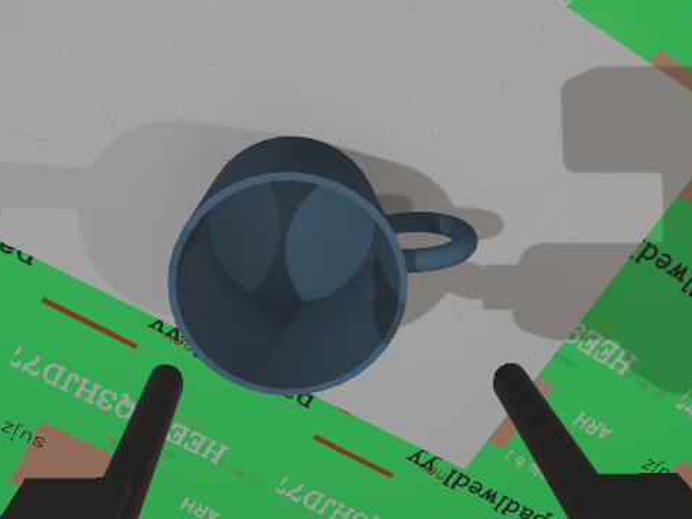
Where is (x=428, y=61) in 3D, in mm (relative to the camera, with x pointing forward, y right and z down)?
(301, 40, -96)

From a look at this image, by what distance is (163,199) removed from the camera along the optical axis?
31.3 cm

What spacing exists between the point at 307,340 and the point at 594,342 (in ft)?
0.572

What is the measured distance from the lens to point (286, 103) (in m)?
0.302

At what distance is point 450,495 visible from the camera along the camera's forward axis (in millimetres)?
388

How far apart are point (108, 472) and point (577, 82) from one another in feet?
0.928

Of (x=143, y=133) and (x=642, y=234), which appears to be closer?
(x=143, y=133)

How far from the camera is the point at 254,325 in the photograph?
0.295 meters

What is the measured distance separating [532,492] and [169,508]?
22.7 centimetres

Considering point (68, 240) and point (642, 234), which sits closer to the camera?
point (68, 240)

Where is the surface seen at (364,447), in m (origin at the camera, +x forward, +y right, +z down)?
(0.372, 0.011, 0.113)

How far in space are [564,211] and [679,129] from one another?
0.068 meters

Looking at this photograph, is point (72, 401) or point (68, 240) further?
point (72, 401)

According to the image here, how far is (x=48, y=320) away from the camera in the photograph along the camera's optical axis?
33.2 cm

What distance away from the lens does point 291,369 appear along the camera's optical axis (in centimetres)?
26.3

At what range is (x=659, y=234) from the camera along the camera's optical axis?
1.114ft

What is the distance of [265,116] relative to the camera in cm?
30.3

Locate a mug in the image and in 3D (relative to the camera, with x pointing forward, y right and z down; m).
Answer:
[297, 268], at (0.327, -0.026, 0.005)
